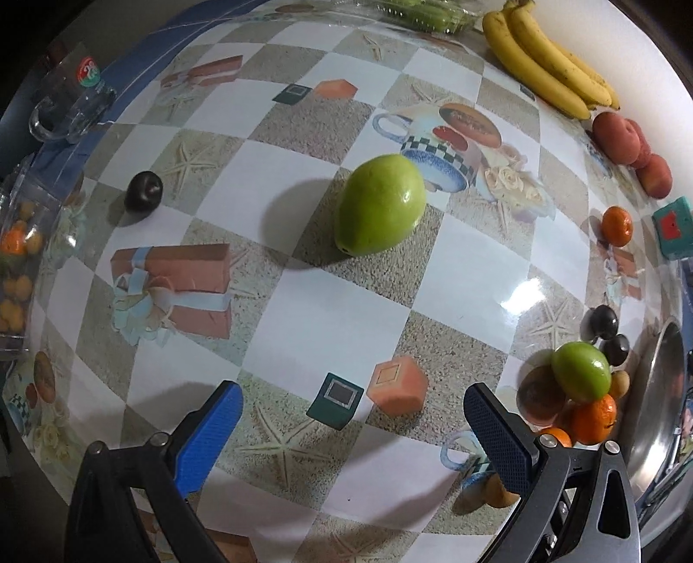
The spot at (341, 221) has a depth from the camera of 11 centimetres.
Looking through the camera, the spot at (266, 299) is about 13 centimetres away.
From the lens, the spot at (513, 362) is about 13 centimetres away.
